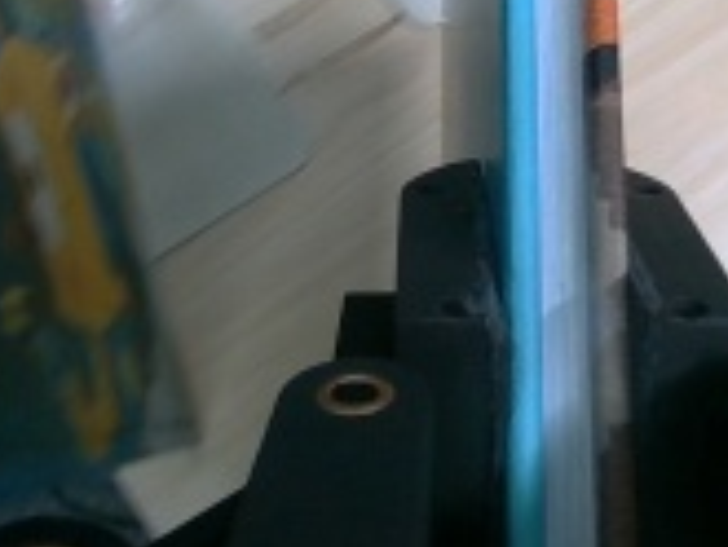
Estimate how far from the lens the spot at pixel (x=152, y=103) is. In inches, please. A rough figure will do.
15 inches
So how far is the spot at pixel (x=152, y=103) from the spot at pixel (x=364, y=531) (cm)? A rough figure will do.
33 centimeters
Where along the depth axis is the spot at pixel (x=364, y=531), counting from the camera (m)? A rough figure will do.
0.06 meters
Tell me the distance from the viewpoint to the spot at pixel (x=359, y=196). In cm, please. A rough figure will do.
37 centimeters
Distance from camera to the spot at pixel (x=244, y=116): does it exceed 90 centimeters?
no
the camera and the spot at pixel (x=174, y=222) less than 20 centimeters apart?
no
